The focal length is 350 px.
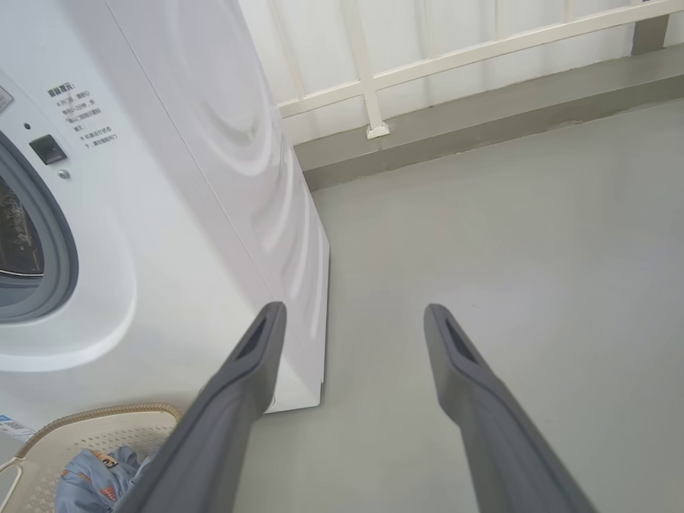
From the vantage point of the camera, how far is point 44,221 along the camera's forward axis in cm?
32.4

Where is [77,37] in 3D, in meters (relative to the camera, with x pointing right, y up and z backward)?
(-0.169, 0.140, -0.220)

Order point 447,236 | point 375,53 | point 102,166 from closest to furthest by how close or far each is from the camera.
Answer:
1. point 102,166
2. point 447,236
3. point 375,53

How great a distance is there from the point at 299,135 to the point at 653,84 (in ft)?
3.185

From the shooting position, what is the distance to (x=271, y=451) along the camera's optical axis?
0.503 m

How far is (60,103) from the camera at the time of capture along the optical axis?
0.797ft

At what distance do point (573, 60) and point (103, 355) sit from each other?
1.349 meters

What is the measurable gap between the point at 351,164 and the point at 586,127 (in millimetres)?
628

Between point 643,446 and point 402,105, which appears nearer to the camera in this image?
point 643,446

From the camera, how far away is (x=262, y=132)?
519 mm

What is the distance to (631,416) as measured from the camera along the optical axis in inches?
15.74

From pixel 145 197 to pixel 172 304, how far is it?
129mm

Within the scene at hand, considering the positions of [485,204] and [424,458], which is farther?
[485,204]

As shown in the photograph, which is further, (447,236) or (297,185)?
(447,236)

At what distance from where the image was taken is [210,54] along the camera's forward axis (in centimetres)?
38.8

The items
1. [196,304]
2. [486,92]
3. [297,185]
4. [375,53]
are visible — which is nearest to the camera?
[196,304]

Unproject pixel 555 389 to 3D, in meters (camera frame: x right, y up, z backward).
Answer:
(0.274, -0.170, -0.450)

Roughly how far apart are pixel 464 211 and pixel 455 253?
0.144 m

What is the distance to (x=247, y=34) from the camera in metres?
0.524

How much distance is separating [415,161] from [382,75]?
0.828ft

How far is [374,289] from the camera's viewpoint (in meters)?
0.688

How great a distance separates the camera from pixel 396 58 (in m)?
0.981

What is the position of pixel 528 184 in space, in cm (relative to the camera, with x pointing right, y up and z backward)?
(42.2, 16.2, -79.8)
